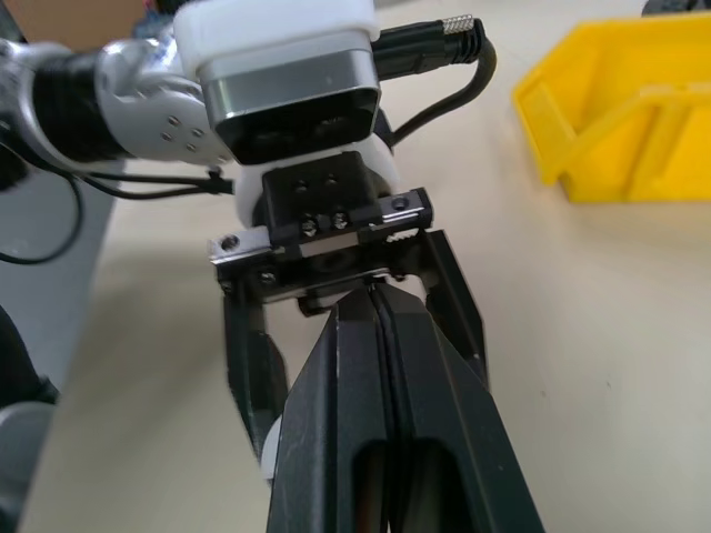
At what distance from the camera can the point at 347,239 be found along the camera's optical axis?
0.136 meters

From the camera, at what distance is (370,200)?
13.5 cm

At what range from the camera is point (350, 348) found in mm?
71

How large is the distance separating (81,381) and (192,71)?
0.179 metres

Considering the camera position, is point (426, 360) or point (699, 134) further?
point (699, 134)

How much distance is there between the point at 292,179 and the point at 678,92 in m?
0.196

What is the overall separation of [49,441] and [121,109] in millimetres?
154

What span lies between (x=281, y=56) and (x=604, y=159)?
8.40 inches

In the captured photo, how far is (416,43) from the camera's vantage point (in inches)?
5.54

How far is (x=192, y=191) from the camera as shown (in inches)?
11.69

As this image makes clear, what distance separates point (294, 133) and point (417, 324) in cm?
6.8

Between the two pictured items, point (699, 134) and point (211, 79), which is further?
point (699, 134)

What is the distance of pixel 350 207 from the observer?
13.4 centimetres

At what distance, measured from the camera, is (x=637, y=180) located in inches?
9.80

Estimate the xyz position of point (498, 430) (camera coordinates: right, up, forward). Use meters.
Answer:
(0.021, -0.023, 0.061)

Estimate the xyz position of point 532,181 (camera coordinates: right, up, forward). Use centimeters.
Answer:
(11.8, 5.5, 28.1)

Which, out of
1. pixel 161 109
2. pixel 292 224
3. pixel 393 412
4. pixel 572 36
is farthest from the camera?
pixel 572 36

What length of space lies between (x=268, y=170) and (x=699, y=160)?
0.790 feet

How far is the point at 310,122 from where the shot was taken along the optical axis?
0.113 m

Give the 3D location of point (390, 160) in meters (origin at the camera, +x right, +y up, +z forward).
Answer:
(0.015, 0.040, 0.166)

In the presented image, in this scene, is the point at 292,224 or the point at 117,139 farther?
the point at 117,139

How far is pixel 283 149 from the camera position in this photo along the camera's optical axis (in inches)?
5.03

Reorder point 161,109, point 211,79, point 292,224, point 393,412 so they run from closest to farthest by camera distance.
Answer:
point 393,412 < point 211,79 < point 292,224 < point 161,109
